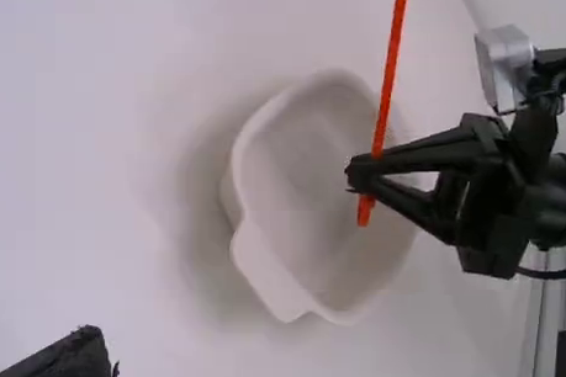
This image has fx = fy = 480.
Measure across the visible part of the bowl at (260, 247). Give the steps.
True size ≈ 15.2 cm
Edge pixels: (278, 93), (347, 320)
Apparent size = √((347 - 278)² + (320 - 93)²) = 237 px
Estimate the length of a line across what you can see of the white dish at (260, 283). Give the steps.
True size ≈ 15.2 cm
Edge pixels: (278, 93), (347, 320)
Apparent size = √((347 - 278)² + (320 - 93)²) = 237 px
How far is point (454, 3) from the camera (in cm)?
82.2
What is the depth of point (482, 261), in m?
0.28
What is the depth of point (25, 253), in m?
0.21
